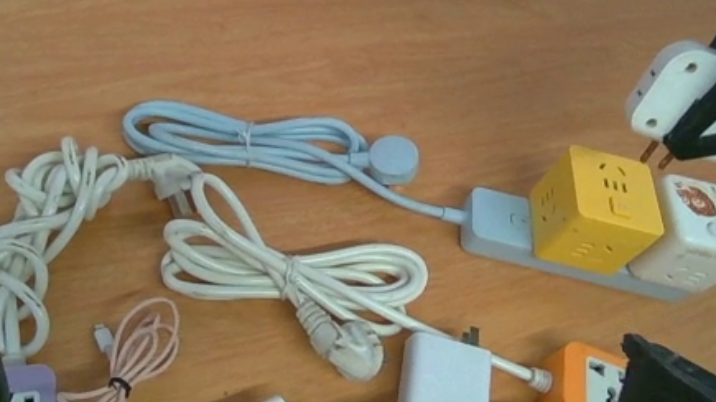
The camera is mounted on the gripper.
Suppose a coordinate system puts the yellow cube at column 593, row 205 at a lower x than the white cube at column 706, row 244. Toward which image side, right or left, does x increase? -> right
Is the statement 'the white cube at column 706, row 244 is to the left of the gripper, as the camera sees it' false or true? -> false
